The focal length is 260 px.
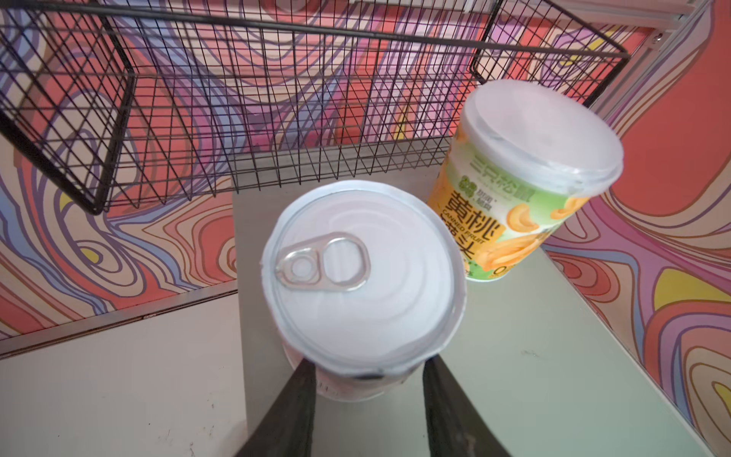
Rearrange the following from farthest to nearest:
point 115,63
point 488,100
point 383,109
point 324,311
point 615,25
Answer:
1. point 615,25
2. point 383,109
3. point 115,63
4. point 488,100
5. point 324,311

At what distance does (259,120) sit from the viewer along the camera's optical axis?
32.7 cm

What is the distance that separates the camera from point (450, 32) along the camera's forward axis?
1.108ft

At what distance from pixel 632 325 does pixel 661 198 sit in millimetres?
276

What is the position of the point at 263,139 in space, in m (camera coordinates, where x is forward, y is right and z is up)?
(0.347, -0.142, 0.107)

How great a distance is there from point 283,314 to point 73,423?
527 mm

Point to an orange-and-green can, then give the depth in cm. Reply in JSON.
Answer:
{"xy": [525, 178], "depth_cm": 10.8}

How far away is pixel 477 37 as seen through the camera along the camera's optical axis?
1.078ft

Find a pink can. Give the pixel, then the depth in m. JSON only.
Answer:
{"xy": [364, 277], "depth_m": 0.089}

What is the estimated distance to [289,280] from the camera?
0.279 feet

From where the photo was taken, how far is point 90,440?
348 millimetres

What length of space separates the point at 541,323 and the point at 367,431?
0.395ft

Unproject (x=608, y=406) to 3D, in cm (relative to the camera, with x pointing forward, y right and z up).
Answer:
(13.6, 12.9, -9.1)

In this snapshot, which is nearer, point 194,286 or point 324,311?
point 324,311

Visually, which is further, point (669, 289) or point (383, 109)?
point (669, 289)

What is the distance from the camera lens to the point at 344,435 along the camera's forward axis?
0.112m

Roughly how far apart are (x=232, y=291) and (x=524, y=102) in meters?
0.544

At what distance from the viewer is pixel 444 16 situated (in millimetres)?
319

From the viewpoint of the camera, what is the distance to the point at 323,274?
0.288ft
